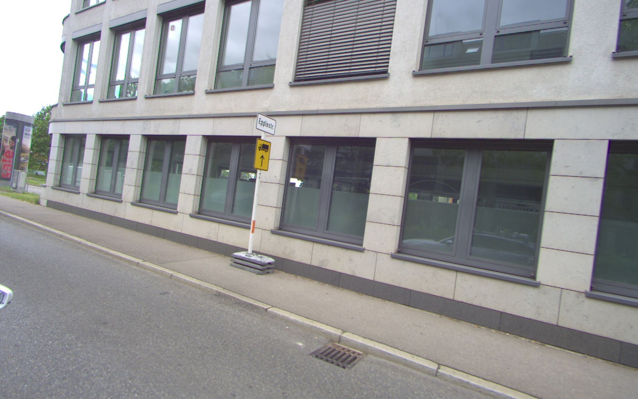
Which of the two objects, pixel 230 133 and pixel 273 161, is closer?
pixel 273 161

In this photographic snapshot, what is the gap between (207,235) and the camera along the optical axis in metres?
8.11

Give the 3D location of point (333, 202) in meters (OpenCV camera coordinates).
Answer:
(0.26, -0.11, 6.69)

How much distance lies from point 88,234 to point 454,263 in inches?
333

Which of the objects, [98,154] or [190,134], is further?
[98,154]

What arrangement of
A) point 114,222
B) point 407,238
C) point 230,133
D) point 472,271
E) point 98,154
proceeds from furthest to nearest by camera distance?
point 98,154, point 114,222, point 230,133, point 407,238, point 472,271

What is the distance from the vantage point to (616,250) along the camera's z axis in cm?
446

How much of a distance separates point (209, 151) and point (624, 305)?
28.1 ft

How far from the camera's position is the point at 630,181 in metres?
7.00

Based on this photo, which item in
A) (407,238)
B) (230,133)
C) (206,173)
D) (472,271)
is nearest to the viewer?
(472,271)

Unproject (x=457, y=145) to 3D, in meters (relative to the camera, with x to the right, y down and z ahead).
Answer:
(2.30, -1.02, 5.51)

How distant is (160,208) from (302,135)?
4.85 m

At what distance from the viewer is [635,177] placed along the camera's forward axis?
6974 millimetres

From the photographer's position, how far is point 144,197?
9.95 m

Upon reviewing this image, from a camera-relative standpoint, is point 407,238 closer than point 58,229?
Yes

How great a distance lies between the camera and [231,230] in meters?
7.68

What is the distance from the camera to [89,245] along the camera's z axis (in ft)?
23.6

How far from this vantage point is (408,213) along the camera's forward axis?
5.93m

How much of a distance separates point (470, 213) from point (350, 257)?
7.21 feet

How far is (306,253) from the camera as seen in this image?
21.8 ft

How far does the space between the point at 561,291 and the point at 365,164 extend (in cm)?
636

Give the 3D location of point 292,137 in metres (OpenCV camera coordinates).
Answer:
(-0.60, -1.49, 7.15)

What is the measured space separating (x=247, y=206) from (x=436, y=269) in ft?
14.6
